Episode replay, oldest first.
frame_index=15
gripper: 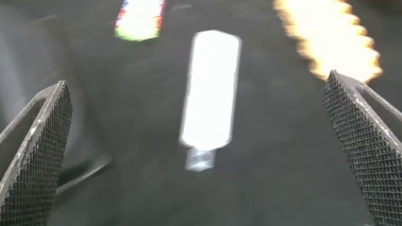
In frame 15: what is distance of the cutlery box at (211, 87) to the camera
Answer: 33.5 cm
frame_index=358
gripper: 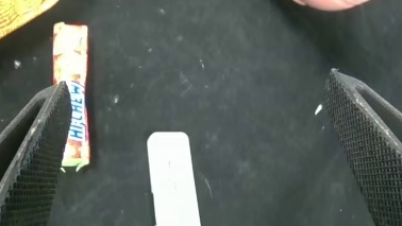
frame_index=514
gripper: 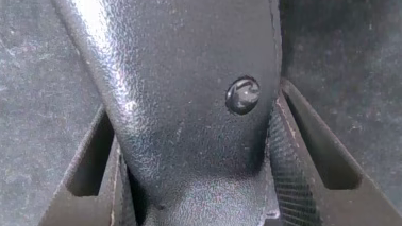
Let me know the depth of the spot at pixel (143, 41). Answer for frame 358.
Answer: 34.1 cm
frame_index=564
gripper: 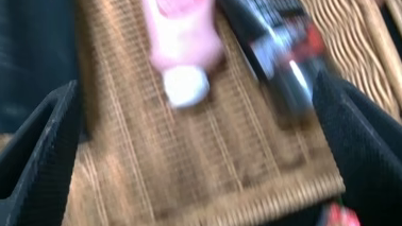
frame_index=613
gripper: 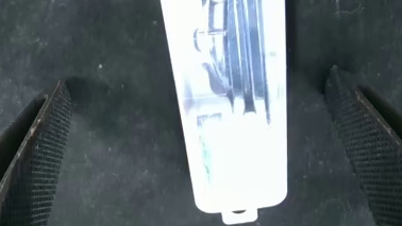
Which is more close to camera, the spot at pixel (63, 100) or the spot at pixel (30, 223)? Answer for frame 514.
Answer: The spot at pixel (63, 100)
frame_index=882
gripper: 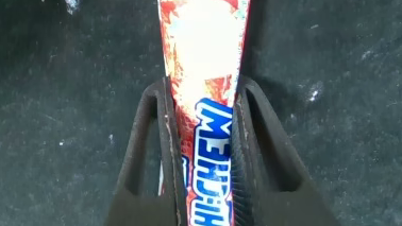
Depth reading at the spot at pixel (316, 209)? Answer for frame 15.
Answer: 32.6 cm
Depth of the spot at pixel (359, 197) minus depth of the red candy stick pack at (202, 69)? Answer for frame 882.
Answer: 4.6 cm
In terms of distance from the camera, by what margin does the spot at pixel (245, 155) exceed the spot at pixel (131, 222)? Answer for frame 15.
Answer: 5.7 cm
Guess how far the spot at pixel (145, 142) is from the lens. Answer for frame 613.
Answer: 12.9 cm
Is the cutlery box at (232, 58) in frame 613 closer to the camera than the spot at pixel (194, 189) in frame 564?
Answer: Yes
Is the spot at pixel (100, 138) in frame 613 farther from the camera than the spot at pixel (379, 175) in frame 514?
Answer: No
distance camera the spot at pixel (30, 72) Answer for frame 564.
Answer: 18.1 cm
